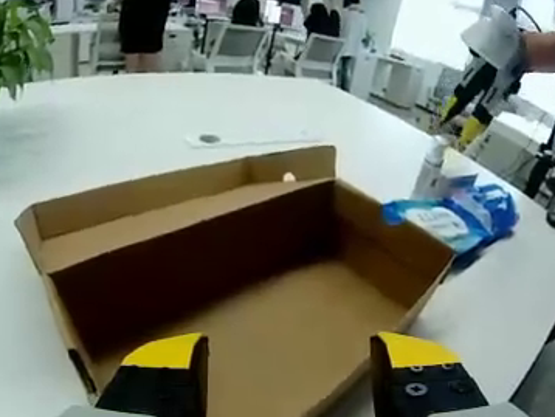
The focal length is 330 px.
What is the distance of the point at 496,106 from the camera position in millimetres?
357

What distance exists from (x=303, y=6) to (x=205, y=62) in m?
1.955

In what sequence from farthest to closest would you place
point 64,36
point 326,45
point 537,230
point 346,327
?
point 326,45, point 64,36, point 537,230, point 346,327

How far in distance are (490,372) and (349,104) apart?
0.948m

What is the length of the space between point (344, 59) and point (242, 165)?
3610mm

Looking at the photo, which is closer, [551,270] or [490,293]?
[490,293]

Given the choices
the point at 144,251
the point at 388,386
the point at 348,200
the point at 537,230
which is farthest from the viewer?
the point at 537,230

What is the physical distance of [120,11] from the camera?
217.0cm

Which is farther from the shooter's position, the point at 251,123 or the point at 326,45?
the point at 326,45

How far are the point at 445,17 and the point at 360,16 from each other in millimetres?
2261

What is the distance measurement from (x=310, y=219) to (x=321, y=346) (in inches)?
5.37

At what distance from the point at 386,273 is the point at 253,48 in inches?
103.03

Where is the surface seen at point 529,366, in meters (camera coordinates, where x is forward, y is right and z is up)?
(0.253, 0.278, -0.183)

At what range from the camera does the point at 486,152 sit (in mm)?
2313

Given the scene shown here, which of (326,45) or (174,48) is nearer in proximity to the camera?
(174,48)

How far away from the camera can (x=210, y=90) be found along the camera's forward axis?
89.4cm

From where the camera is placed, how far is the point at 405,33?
4747 mm

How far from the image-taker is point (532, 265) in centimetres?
41.8

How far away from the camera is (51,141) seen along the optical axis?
486 mm

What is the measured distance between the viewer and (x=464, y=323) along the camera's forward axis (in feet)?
1.013

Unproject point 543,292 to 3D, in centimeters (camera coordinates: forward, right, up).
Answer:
(36.2, 39.8, -13.3)

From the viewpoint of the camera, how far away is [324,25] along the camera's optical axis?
2919mm

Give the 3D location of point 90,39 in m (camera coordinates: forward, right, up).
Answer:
(2.492, -1.841, 1.605)
